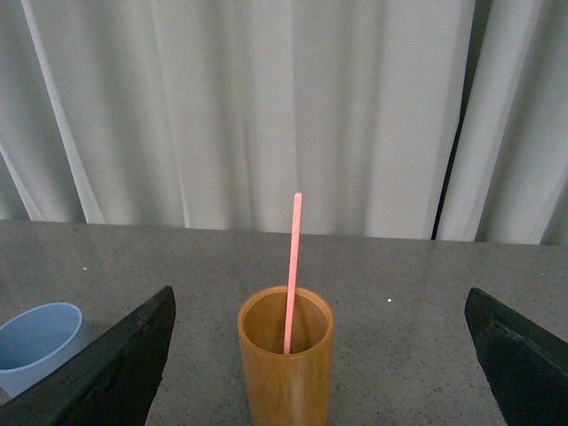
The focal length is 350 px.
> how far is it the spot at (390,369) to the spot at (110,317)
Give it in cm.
Roughly 36.6cm
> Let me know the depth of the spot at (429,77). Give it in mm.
Roughly 493mm
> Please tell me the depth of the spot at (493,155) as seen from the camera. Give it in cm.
Roughly 54.7cm
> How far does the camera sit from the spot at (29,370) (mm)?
Roughly 289mm
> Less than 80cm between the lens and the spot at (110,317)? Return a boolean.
True
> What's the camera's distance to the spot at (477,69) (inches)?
Roughly 19.9in
